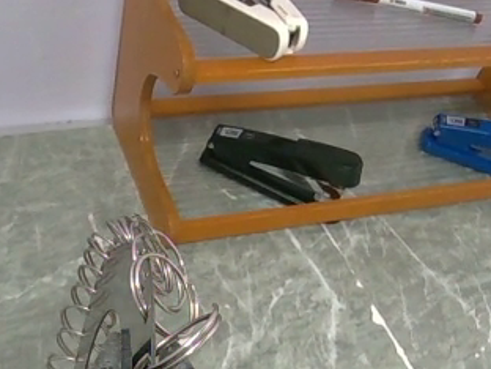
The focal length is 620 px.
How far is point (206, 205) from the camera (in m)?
0.598
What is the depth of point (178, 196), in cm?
60.2
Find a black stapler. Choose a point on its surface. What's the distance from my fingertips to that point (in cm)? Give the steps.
Where the fingertips would meet: pixel (161, 353), depth ≈ 14.9 cm
Black stapler: pixel (291, 172), depth ≈ 59.6 cm
Forward = object depth - fingertip depth = 59.6 - 14.9 = 44.7 cm
Right of the fingertips ≈ 13.0 cm
Down from the fingertips ≈ -11.8 cm
Straight-line distance = sqrt(forward^2 + right^2 + down^2) = sqrt(44.7^2 + 13.0^2 + (-11.8)^2) = 48.0 cm
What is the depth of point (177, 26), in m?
0.460
